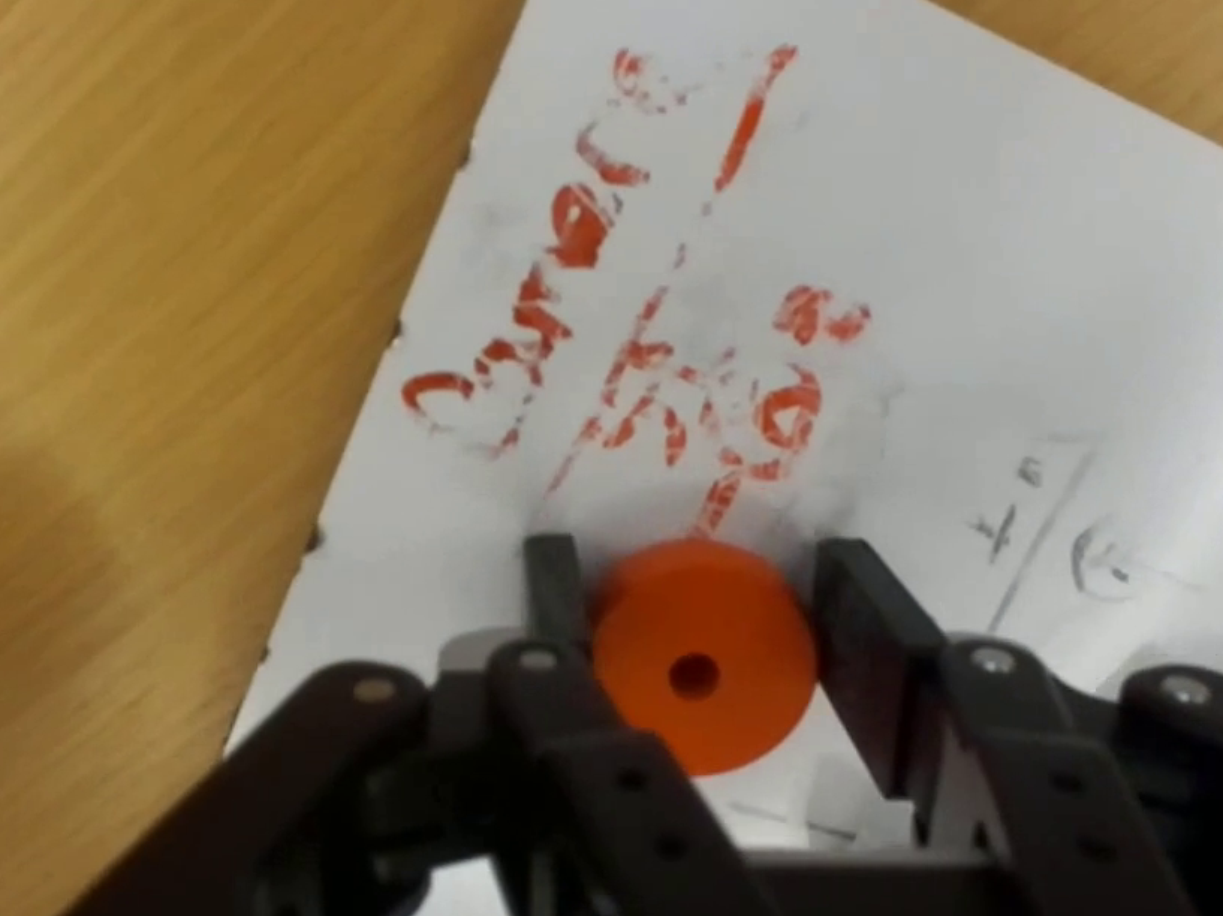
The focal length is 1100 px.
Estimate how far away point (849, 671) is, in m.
0.15
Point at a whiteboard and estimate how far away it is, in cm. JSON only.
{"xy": [846, 289], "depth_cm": 16.4}
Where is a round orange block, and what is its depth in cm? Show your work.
Location: (699, 644)
Endpoints: (639, 551), (771, 749)
Span in the image = √((771 - 639)² + (749 - 551)²) = 238 px
True span ≈ 3.7 cm
Depth = focal length · true span / span in the image = 1100 · 3.7 / 238 = 17.1 cm
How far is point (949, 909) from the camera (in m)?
0.09
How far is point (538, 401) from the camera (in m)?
0.17
